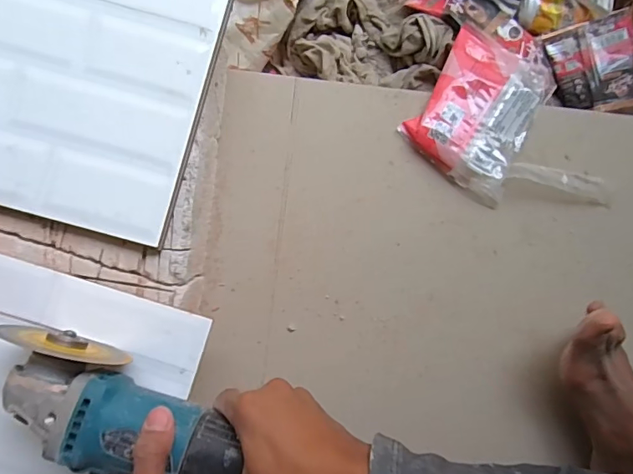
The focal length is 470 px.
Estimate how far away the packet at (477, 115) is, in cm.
51.0
